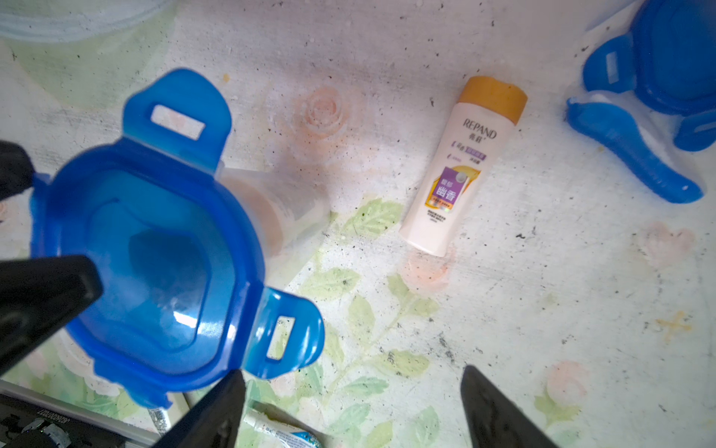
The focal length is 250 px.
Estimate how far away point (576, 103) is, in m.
0.173
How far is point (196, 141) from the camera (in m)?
0.077
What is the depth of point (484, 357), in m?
0.233
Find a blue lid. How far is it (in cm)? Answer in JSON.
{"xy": [135, 207], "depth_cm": 8.3}
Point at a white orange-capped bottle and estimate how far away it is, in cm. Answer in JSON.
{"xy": [488, 109], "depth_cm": 16.9}
